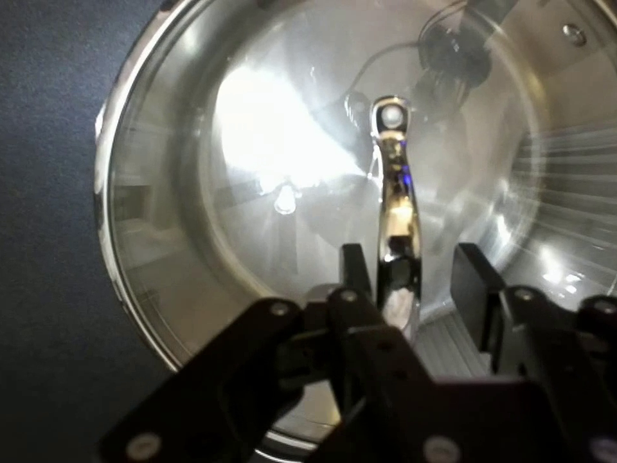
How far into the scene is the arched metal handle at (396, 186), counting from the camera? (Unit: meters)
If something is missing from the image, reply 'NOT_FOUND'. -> The camera sees the arched metal handle at (396, 186) at a depth of 0.147 m.
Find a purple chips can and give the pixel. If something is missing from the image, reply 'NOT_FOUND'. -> NOT_FOUND
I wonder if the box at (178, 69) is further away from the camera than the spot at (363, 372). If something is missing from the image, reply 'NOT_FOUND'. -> NOT_FOUND
